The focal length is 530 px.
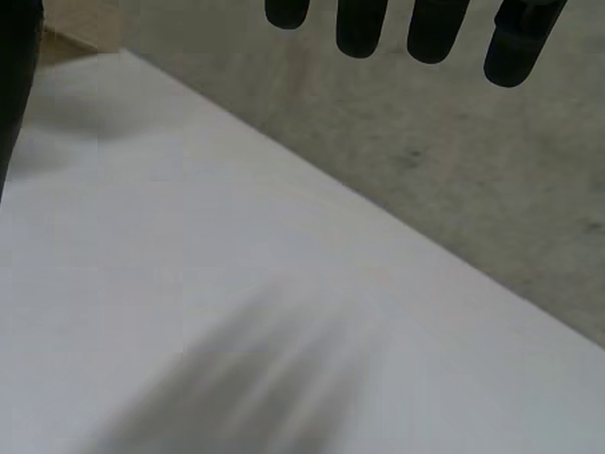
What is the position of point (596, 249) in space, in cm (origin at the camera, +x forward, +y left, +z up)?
(56.4, -30.3, -2.3)

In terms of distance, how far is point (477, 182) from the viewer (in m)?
0.596

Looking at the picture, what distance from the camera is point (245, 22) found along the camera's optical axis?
652mm

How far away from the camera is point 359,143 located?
2.099ft

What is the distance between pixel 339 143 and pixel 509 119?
0.190m

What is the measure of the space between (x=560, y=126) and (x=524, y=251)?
13.8 centimetres

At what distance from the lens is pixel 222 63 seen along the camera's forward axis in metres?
0.682

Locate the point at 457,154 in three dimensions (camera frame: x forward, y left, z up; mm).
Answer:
(597, -170, 80)

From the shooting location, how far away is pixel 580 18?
0.511 meters

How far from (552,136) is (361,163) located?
0.205m

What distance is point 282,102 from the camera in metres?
0.663

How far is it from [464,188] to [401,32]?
185 millimetres

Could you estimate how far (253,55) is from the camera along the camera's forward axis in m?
0.660

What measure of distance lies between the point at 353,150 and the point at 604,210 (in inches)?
10.68

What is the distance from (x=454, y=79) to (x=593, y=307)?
0.286 meters

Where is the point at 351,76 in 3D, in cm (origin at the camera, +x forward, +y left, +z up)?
(62.0, -5.6, 17.4)

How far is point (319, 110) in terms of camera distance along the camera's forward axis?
0.647m

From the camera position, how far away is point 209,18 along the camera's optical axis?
670 millimetres
